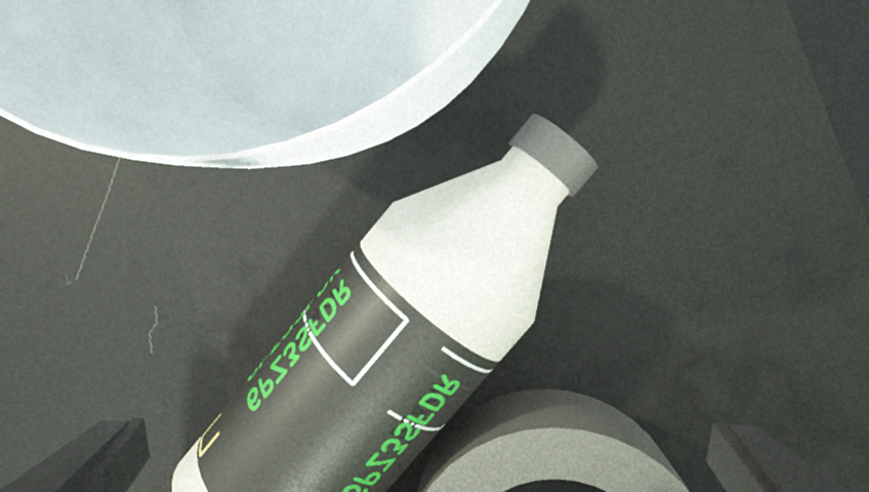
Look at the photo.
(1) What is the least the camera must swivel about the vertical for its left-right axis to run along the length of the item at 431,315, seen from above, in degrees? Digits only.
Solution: 50
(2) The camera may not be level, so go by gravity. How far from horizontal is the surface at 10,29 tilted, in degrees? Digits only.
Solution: 83
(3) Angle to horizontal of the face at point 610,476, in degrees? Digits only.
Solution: 0
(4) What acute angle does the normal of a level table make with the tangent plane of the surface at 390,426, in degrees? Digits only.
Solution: 60
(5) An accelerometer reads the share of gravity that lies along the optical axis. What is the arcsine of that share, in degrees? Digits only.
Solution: 84
